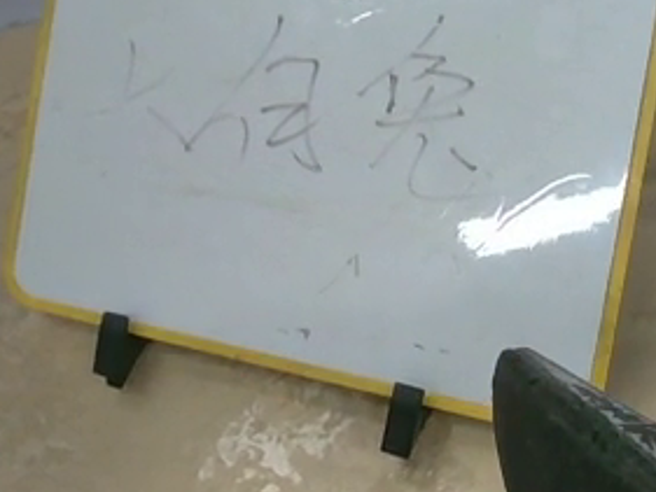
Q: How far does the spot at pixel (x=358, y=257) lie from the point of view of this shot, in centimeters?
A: 41.3 centimeters
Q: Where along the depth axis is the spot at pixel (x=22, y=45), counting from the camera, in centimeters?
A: 62.2 centimeters
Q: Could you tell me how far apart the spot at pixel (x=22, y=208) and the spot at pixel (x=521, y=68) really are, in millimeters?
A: 259 millimeters
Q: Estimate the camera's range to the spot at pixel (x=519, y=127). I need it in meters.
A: 0.392 meters
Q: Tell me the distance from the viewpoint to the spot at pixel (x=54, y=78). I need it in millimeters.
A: 456 millimeters
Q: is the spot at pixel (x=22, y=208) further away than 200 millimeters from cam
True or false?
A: true
